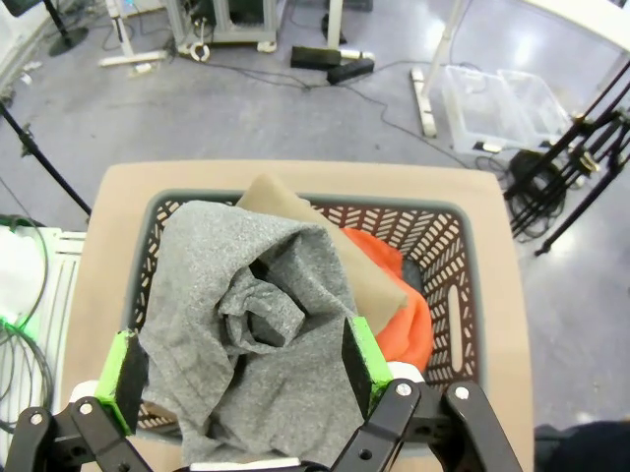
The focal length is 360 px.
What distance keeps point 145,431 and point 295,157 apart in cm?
140.8

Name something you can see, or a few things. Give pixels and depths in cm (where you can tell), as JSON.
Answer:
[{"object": "tan khaki garment", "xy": [296, 210]}, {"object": "grey garment", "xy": [257, 325], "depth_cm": 22.0}]

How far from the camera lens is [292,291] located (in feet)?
0.729

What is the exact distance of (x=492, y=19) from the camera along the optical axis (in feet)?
7.363

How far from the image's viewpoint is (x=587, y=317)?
1.272 metres

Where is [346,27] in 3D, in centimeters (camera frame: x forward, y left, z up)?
(199.4, -20.9, 138.1)

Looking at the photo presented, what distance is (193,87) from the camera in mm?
1712

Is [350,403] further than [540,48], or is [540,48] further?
[540,48]

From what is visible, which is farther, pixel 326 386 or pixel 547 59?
pixel 547 59

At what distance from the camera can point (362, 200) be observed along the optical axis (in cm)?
32.1

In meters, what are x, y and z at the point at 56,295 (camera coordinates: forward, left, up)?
(0.535, 0.473, -0.095)

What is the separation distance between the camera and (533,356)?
1.203 m

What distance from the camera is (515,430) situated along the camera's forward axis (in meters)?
0.347

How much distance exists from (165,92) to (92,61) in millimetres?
793

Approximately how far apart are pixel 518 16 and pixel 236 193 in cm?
339.3

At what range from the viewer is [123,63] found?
5.927 ft

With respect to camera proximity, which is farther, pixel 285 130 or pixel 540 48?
pixel 540 48

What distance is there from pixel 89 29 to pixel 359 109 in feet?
7.274
